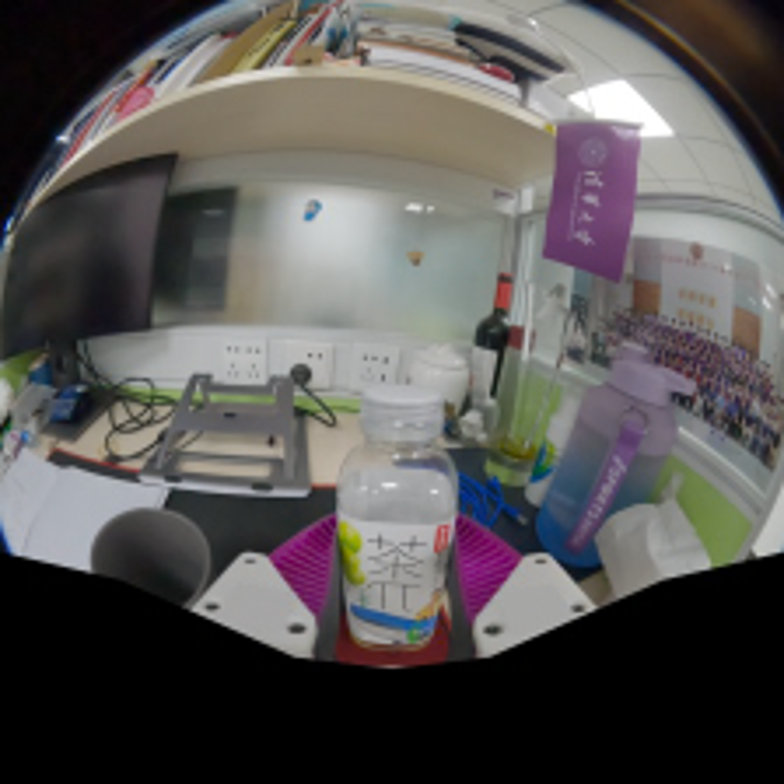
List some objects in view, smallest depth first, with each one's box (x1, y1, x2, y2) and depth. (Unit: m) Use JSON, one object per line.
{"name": "purple water bottle", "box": [536, 360, 693, 567], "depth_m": 0.180}
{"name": "blue cable", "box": [458, 472, 522, 528], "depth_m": 0.343}
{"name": "gray laptop stand", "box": [140, 374, 312, 497], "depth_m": 0.387}
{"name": "white ceramic jar", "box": [406, 343, 469, 413], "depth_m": 0.450}
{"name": "wine bottle", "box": [472, 273, 514, 402], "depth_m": 0.494}

